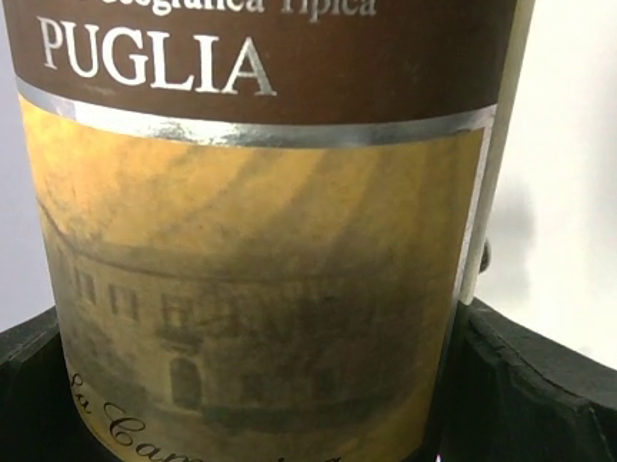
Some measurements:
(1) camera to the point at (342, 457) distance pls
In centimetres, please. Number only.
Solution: 8.2
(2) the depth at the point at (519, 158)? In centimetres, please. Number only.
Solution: 32.9
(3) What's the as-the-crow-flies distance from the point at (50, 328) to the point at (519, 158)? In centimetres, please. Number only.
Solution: 29.0
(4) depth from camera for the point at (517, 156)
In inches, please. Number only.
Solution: 13.0
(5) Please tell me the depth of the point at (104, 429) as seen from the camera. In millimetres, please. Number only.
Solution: 85
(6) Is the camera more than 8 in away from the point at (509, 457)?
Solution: no
